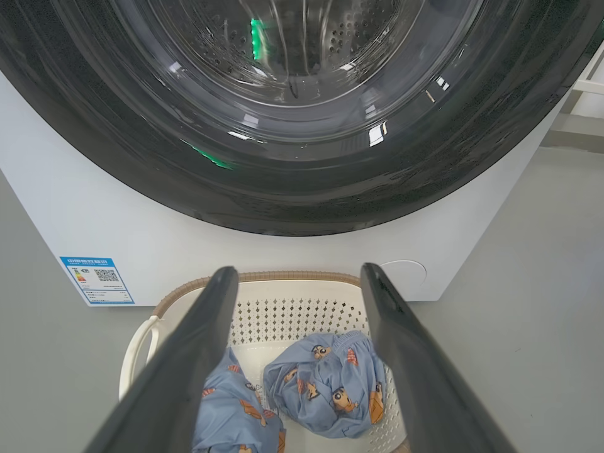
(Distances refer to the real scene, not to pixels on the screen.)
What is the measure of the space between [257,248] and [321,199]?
133mm

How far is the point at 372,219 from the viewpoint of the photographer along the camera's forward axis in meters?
0.324

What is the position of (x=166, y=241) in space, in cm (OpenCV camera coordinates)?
(-16.3, 1.8, 37.6)

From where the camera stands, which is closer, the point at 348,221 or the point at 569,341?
the point at 348,221

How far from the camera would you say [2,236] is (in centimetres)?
56.8

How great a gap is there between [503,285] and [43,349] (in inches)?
30.44

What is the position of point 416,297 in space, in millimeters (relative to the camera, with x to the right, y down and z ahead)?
(194, 120, 518)

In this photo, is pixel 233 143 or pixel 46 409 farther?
pixel 46 409

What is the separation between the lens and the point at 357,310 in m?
0.416

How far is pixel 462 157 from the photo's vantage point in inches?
10.85

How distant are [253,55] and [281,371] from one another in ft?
1.213

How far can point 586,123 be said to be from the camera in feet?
3.903

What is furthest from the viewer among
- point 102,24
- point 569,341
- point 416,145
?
point 569,341

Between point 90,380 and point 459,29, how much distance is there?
0.572 meters

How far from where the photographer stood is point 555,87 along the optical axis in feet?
0.757

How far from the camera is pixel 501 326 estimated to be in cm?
51.8

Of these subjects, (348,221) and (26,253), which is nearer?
(348,221)

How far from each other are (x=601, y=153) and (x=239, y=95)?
1.491 m

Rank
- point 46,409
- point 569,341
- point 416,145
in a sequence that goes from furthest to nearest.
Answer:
point 569,341
point 46,409
point 416,145

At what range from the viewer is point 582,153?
1114mm

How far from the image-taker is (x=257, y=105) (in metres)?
0.297

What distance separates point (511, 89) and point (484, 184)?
5.50 inches

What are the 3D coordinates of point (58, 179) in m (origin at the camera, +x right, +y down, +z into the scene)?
(-0.244, -0.047, 0.306)
